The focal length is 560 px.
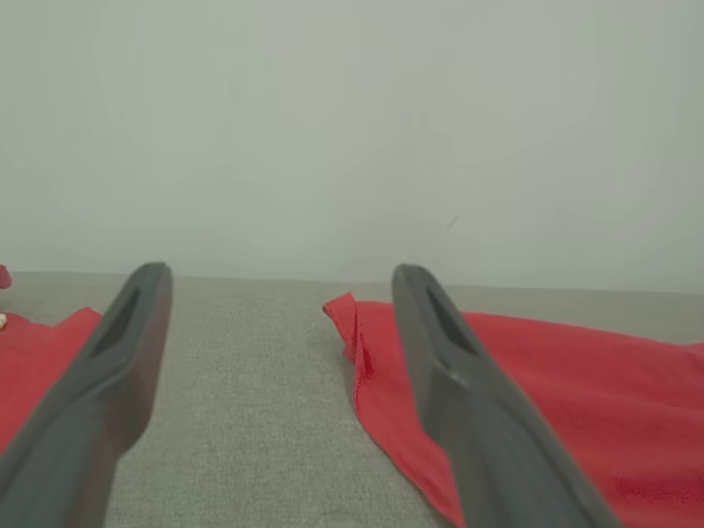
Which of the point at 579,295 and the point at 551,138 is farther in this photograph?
the point at 551,138

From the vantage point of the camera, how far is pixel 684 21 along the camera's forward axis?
0.65m

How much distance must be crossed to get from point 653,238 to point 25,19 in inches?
30.16

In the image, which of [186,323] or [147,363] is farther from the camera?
[186,323]

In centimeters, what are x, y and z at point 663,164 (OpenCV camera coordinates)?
(36.4, -11.7, 70.7)

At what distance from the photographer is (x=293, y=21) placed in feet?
1.85

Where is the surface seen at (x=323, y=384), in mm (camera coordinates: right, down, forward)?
(-17, 75, 343)

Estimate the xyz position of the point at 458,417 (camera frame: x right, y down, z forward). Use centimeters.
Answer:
(1.5, 2.2, 8.3)

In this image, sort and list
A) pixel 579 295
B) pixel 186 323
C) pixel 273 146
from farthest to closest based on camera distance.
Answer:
1. pixel 273 146
2. pixel 579 295
3. pixel 186 323

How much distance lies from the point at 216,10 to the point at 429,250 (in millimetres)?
364

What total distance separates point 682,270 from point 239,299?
1.996ft

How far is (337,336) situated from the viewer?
0.40 meters

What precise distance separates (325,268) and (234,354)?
0.33 m

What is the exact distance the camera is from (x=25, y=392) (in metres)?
0.29

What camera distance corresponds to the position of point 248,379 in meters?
0.34

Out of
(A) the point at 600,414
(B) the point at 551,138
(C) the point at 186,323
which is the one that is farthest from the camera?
(B) the point at 551,138

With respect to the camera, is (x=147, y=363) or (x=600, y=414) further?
(x=600, y=414)

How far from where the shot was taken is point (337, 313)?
352 mm

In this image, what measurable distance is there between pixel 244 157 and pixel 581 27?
38.4 cm

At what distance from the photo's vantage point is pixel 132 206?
603 millimetres

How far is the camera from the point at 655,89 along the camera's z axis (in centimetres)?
66.8

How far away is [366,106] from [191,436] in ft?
1.41

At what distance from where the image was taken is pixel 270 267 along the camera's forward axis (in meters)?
0.67
